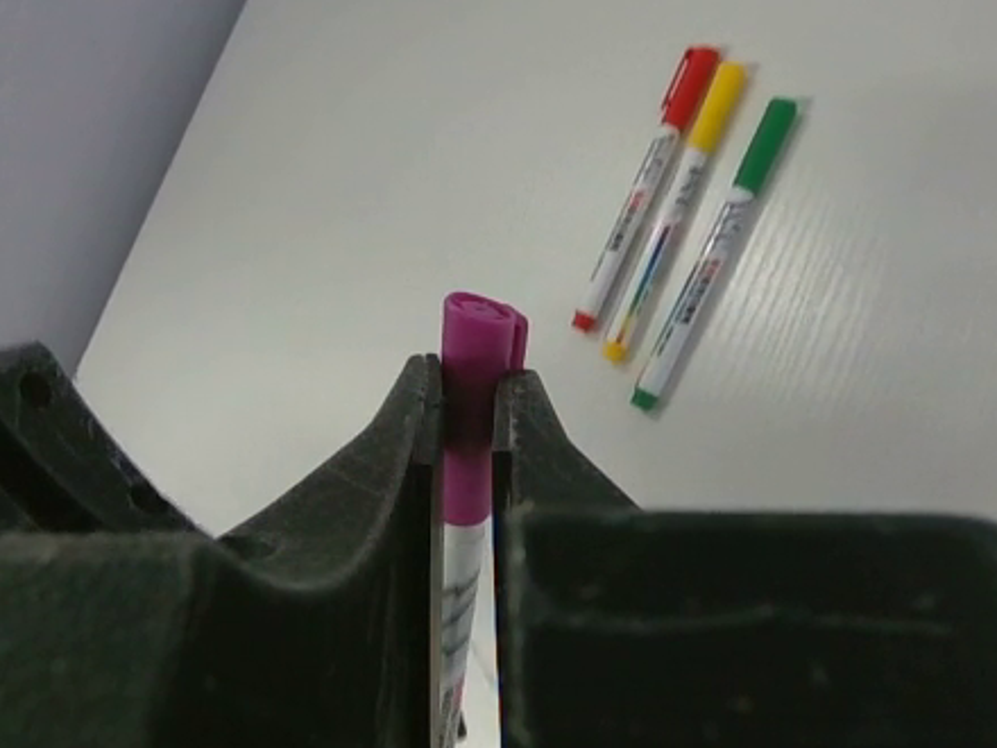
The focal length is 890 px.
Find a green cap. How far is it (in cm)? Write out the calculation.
Position in the image: (778, 121)
Edge pixels: (746, 189), (788, 98)
Apparent size = √((788 − 746)² + (189 − 98)²) = 100 px
True size ≈ 4.1 cm
Distance = focal length × true size ÷ apparent size = 890 × 4.1 ÷ 100 = 36.5 cm
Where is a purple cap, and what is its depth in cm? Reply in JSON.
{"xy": [486, 334], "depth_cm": 13.8}
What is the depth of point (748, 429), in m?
0.34
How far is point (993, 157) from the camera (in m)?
0.31
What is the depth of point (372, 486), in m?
0.09
